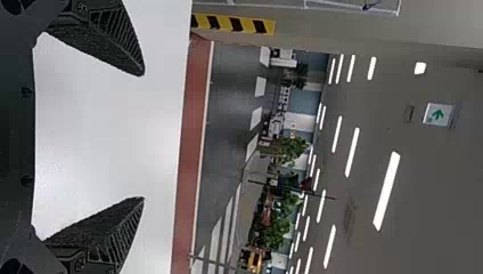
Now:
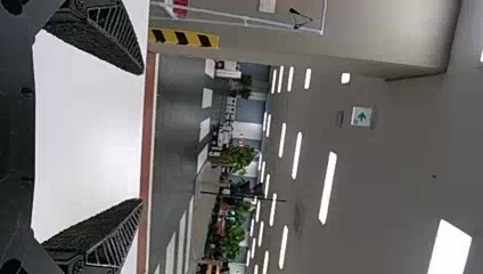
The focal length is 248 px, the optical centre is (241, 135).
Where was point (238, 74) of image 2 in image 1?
[294, 63]
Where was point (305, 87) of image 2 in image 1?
[368, 78]
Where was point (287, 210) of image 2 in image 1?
[337, 208]
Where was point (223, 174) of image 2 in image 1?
[272, 164]
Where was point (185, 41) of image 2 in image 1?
[239, 28]
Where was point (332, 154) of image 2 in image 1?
[394, 154]
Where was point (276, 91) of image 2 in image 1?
[333, 82]
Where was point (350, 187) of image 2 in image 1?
[414, 194]
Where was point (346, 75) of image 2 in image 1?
[421, 65]
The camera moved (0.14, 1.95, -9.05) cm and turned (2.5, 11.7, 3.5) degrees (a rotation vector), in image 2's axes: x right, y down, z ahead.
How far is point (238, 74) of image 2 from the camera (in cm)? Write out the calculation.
In image 1: (294, 63)
Lens distortion: small
With the camera's turn undone = (294, 63) rotated by (-2.5, -11.7, -3.5) degrees = (238, 74)
Shift in x = 238 - 238 = 0 px, too small to triangulate
Estimated depth ~ 883.5 cm
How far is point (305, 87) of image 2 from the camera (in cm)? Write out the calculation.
In image 1: (368, 78)
Lens distortion: small
With the camera's turn undone = (368, 78) rotated by (-2.5, -11.7, -3.5) degrees = (306, 88)
Shift in x = 306 - 305 = 1 px, too small to triangulate
Estimated depth ~ 648.7 cm
